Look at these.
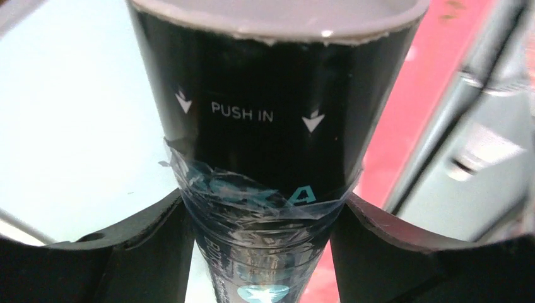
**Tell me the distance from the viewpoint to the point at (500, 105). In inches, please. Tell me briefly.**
The point at (500, 105) is at a depth of 14.3 inches.

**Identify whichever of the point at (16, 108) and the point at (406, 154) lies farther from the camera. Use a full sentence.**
Checking the point at (16, 108) against the point at (406, 154), the farther from the camera turns out to be the point at (406, 154).

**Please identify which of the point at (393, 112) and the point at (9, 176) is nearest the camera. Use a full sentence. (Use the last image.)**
Checking the point at (393, 112) against the point at (9, 176), the one with less depth is the point at (9, 176).

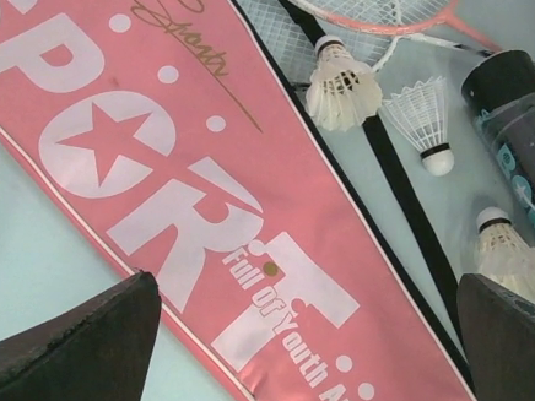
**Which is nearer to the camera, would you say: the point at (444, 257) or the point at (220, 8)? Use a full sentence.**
Between the point at (444, 257) and the point at (220, 8), the one more in the foreground is the point at (444, 257).

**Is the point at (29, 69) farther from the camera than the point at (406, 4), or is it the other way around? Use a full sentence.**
Ranking the point at (29, 69) and the point at (406, 4) by depth, the farther comes out as the point at (406, 4).

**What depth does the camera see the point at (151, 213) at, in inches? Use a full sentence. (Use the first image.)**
The point at (151, 213) has a depth from the camera of 3.7 inches.

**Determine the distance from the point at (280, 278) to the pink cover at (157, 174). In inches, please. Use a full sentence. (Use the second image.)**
A string stretched from the point at (280, 278) to the pink cover at (157, 174) would measure 5.0 inches.

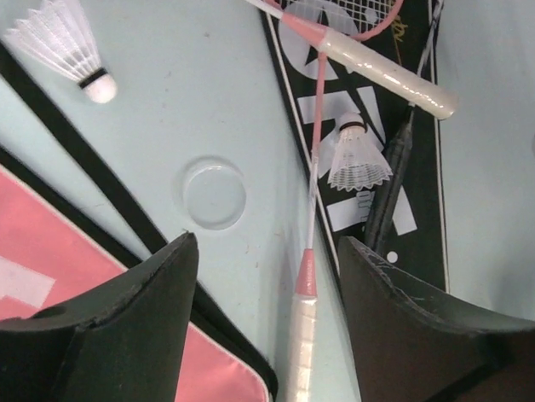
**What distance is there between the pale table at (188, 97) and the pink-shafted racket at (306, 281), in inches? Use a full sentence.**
The 3D distance between the pale table at (188, 97) and the pink-shafted racket at (306, 281) comes to 8.3 inches.

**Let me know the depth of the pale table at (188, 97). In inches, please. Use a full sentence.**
From the lens, the pale table at (188, 97) is about 13.9 inches away.

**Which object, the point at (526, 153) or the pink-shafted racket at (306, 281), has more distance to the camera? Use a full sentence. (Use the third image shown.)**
Of the point at (526, 153) and the pink-shafted racket at (306, 281), the one farther from the camera is the point at (526, 153).

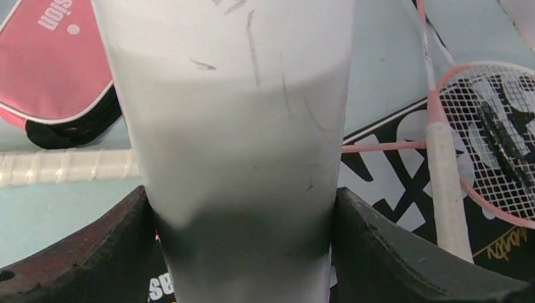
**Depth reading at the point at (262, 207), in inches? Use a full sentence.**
Measured from the camera, the point at (262, 207) is 4.2 inches away.

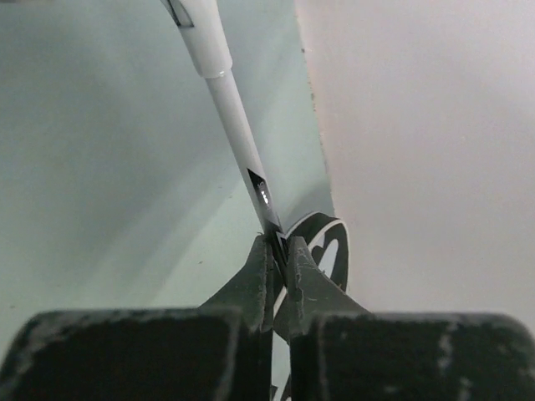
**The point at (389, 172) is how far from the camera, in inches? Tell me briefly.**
The point at (389, 172) is at a depth of 12.2 inches.

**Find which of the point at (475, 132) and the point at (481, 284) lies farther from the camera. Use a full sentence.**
Seen from the camera, of the point at (475, 132) and the point at (481, 284) the further one is the point at (481, 284).

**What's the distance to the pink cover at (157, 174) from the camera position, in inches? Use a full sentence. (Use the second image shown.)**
The pink cover at (157, 174) has a depth from the camera of 16.6 inches.

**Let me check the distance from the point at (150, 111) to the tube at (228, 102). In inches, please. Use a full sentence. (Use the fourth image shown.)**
The vector from the point at (150, 111) to the tube at (228, 102) has a length of 0.7 inches.

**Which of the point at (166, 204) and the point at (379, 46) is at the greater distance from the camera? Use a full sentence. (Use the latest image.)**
Of the point at (166, 204) and the point at (379, 46), the one with the larger depth is the point at (379, 46).

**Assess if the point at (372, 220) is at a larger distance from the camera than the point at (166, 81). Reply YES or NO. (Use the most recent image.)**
YES.

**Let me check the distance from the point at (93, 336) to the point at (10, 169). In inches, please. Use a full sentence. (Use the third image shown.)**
The distance from the point at (93, 336) to the point at (10, 169) is 11.1 inches.

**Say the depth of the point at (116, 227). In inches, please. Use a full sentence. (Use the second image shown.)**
Along the camera's viewing axis, the point at (116, 227) is 15.9 inches out.

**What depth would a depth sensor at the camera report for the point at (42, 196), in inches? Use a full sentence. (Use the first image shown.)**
Relative to the camera, the point at (42, 196) sits at a depth of 9.8 inches.

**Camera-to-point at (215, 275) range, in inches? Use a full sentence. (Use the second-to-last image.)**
The camera sees the point at (215, 275) at a depth of 4.9 inches.

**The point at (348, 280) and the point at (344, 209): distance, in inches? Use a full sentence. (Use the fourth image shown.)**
The distance of the point at (348, 280) from the point at (344, 209) is about 0.8 inches.

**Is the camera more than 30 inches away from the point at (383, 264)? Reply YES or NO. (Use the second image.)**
NO.

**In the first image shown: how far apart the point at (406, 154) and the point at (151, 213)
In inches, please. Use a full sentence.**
The real-world distance between the point at (406, 154) and the point at (151, 213) is approximately 12.4 inches.

